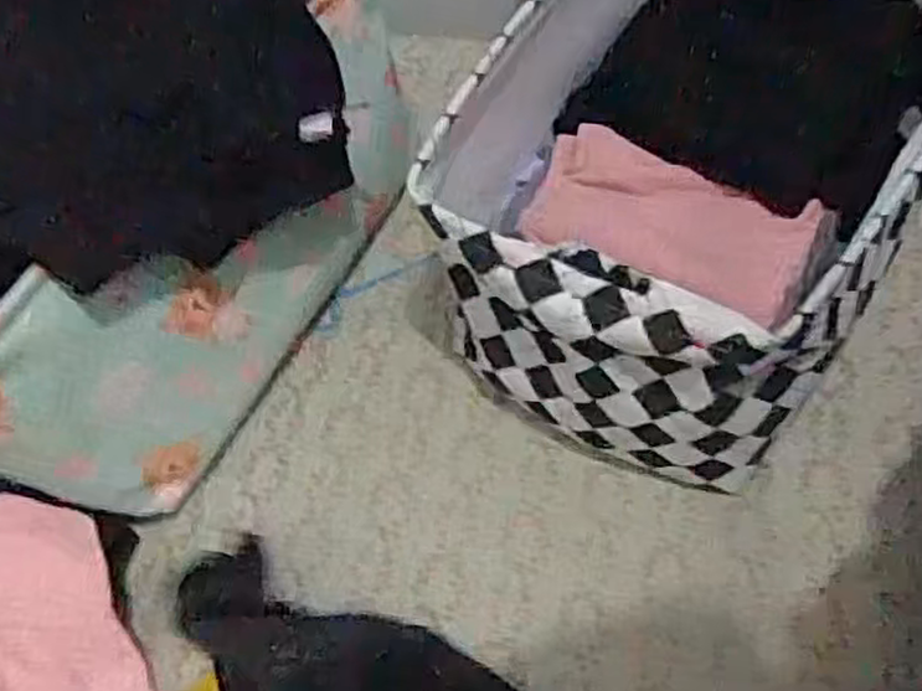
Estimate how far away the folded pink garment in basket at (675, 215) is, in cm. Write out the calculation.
Opposite edges: (543, 173), (816, 276)
Real size ≈ 25.1 cm
Size in the image = √((816 − 543)² + (276 − 173)²) = 292 px
Focal length ≈ 890 px
Distance = focal length × real size ÷ size in the image = 890 × 25.1 ÷ 292 = 76.5 cm
